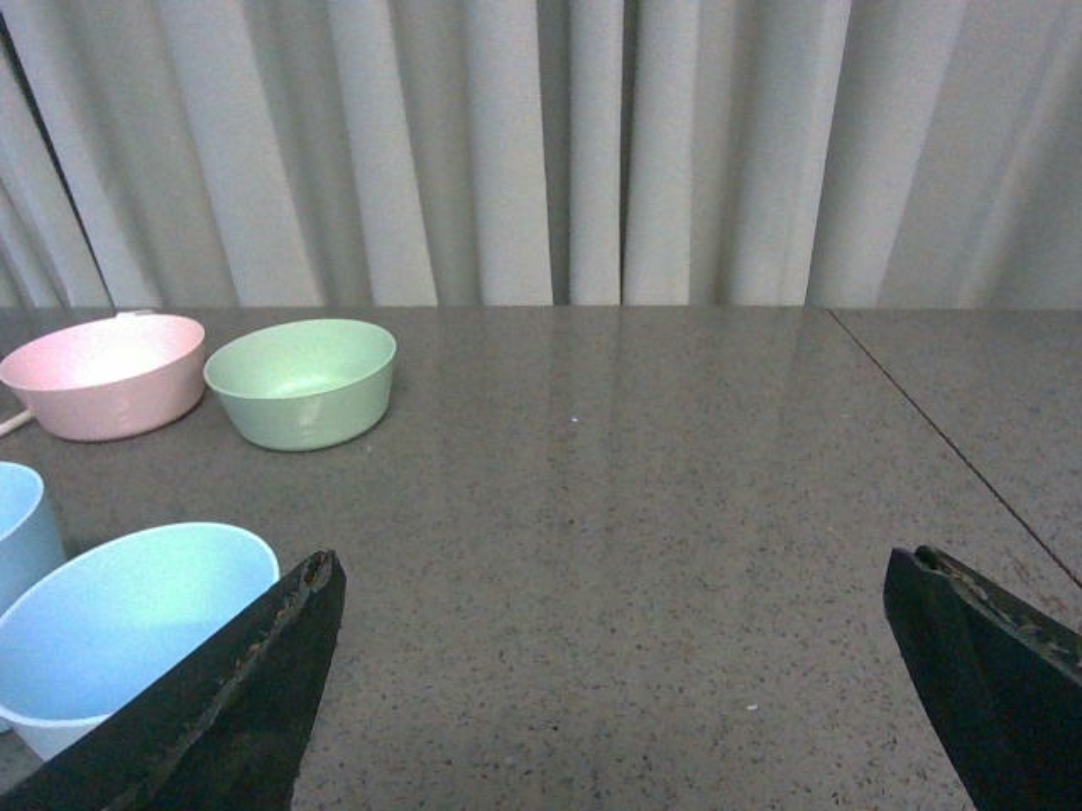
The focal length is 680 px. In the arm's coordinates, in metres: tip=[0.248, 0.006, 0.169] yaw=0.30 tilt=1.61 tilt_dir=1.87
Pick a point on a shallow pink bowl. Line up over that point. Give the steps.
Shallow pink bowl: at (137, 384)
Going straight down, the gripper lands: below the image
Gap right in the image ≈ -0.255 m
Gap up in the image ≈ 0.286 m
Image right, in the arm's axes = (cos(yaw), sin(yaw)) = (cos(0.30), sin(0.30)) = (0.955, 0.296)
Image up, in the arm's axes = (-sin(yaw), cos(yaw)) = (-0.296, 0.955)
Move = gap right × image right + gap up × image up = -0.255 × (0.955, 0.296) + 0.286 × (-0.296, 0.955) = (-0.328, 0.198) m
Goal = tip + move = (0.248, 0.006) + (-0.328, 0.198) = (-0.080, 0.204) m
Distance to move = √((-0.328)² + 0.198²) = 0.383 m
Lined up before the move (within 0.02 m)? 0.383 ≥ 0.02, so no
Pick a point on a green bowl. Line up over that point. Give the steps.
Green bowl: at (279, 409)
Going straight down, the gripper lands: below the image
Gap right in the image ≈ -0.159 m
Gap up in the image ≈ 0.258 m
Image right, in the arm's axes = (cos(yaw), sin(yaw)) = (cos(0.30), sin(0.30)) = (0.955, 0.296)
Image up, in the arm's axes = (-sin(yaw), cos(yaw)) = (-0.296, 0.955)
Move = gap right × image right + gap up × image up = -0.159 × (0.955, 0.296) + 0.258 × (-0.296, 0.955) = (-0.228, 0.199) m
Goal = tip + move = (0.248, 0.006) + (-0.228, 0.199) = (0.020, 0.205) m
Distance to move = √((-0.228)² + 0.199²) = 0.303 m
Lined up before the move (within 0.02 m)? 0.303 ≥ 0.02, so no
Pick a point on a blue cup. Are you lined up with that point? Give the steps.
Blue cup: at (31, 549)
Going straight down, the gripper lands: below the image
Gap right in the image ≈ -0.197 m
Gap up in the image ≈ 0.113 m
Image right, in the arm's axes = (cos(yaw), sin(yaw)) = (cos(0.30), sin(0.30)) = (0.955, 0.296)
Image up, in the arm's axes = (-sin(yaw), cos(yaw)) = (-0.296, 0.955)
Move = gap right × image right + gap up × image up = -0.197 × (0.955, 0.296) + 0.113 × (-0.296, 0.955) = (-0.222, 0.050) m
Goal = tip + move = (0.248, 0.006) + (-0.222, 0.050) = (0.026, 0.056) m
Distance to move = √((-0.222)² + 0.050²) = 0.228 m
Lined up (within 0.02 m)? 0.228 ≥ 0.02, so no
